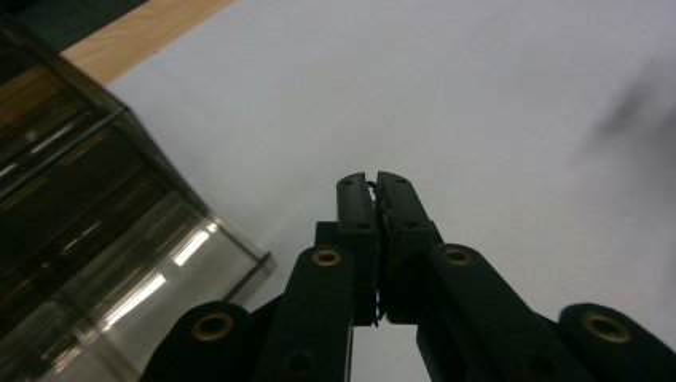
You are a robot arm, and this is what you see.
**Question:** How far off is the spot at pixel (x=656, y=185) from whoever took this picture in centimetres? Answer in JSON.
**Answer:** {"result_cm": 24.1}

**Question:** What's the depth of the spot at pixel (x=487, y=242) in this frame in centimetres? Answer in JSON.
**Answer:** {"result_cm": 22.3}

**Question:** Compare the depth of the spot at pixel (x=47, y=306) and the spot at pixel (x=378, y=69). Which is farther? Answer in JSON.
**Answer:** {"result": "spot at pixel (x=378, y=69)"}

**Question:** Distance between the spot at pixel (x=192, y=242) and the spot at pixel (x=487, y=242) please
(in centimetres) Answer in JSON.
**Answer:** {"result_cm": 19.1}

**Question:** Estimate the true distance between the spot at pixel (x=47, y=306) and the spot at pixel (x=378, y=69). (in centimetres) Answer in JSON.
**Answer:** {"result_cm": 28.3}

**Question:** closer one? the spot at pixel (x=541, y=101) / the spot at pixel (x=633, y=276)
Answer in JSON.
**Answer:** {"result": "spot at pixel (x=633, y=276)"}

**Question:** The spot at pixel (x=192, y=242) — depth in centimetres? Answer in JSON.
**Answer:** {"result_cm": 22.4}

